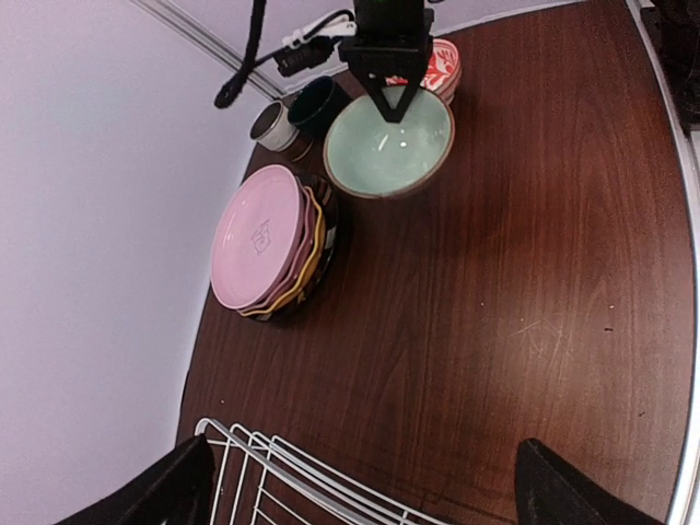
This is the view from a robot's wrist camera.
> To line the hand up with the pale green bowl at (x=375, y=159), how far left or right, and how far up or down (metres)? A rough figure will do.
right by 0.01 and up by 0.05
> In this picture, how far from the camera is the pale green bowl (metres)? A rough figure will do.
0.35
